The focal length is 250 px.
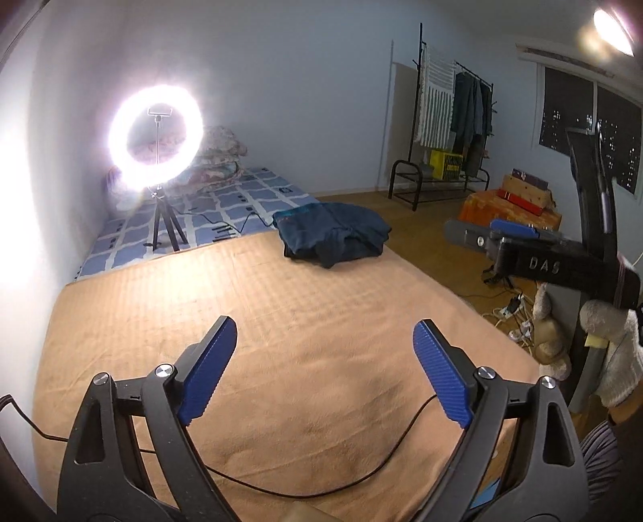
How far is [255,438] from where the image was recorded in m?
0.267

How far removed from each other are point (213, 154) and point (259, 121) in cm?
73.0

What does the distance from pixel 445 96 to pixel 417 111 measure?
1.341ft

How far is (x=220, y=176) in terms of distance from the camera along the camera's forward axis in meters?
1.170

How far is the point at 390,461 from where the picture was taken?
0.246 metres

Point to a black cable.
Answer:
[361,478]

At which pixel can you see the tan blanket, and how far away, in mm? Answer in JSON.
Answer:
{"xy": [281, 321], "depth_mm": 471}

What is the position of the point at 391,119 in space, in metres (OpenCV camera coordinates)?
(0.697, -1.385, 2.178)

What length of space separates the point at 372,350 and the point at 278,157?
5.748ft

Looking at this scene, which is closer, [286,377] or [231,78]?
[286,377]

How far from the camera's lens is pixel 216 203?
3.405 ft

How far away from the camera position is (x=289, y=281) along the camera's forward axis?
58.3cm

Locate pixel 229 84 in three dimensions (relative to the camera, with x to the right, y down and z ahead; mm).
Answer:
(-646, -1193, 1335)

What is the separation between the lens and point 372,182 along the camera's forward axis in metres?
2.464

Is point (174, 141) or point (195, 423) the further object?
point (174, 141)

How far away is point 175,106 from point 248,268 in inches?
19.73

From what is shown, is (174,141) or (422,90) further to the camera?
(422,90)

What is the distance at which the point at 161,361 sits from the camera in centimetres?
35.1

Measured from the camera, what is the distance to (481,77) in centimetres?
218.0
